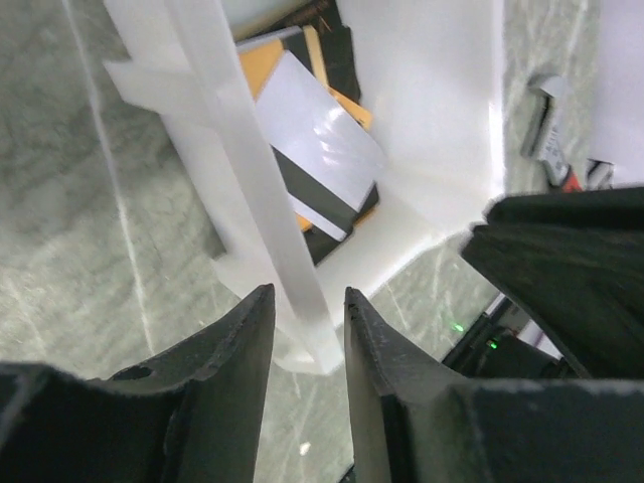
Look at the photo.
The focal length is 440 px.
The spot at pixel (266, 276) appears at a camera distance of 0.179 meters.
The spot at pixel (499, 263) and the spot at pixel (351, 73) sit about 0.133 meters from each other.
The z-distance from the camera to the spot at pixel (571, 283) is 0.105 meters.
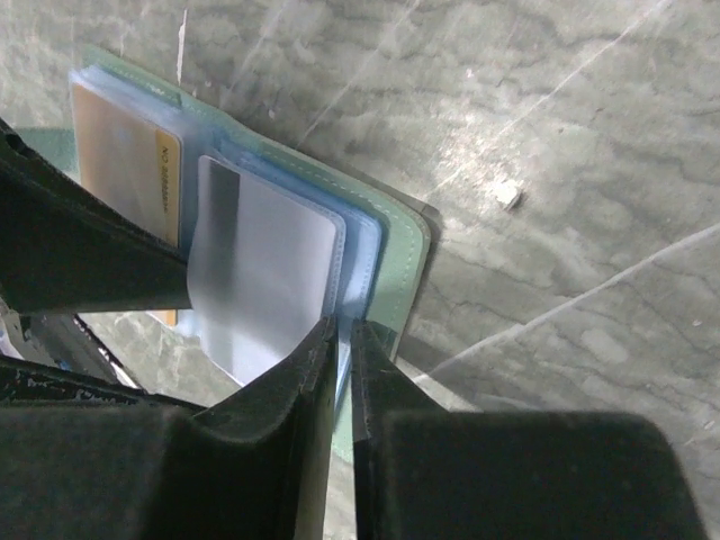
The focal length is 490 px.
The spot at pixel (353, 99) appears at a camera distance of 0.126 meters.
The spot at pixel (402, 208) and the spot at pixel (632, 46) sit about 0.062 meters from each other.
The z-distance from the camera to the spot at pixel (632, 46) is 0.087 meters.
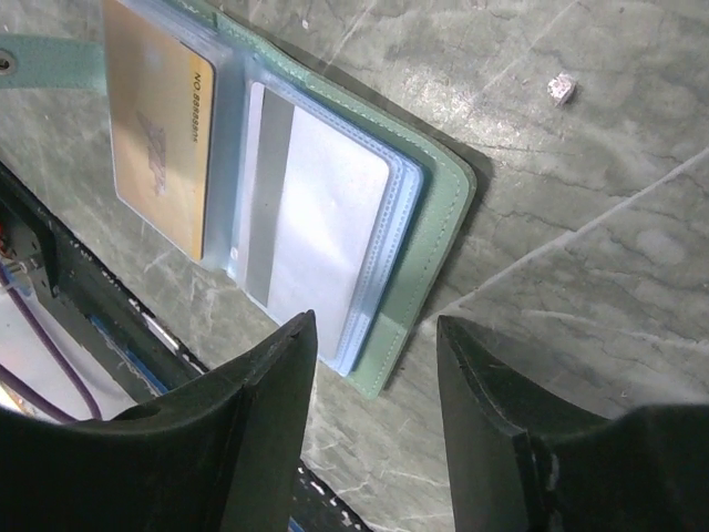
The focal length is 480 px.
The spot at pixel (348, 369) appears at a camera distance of 0.180 meters.
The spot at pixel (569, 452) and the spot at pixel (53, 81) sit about 0.221 meters from each other.
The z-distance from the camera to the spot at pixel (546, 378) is 0.135 meters.
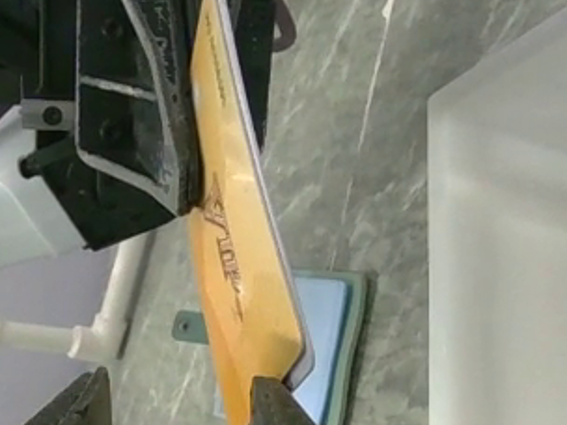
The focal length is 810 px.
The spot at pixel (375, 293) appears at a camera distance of 0.425 meters.
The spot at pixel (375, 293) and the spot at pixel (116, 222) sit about 0.142 meters from each other.
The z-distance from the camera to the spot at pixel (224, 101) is 0.172 meters.
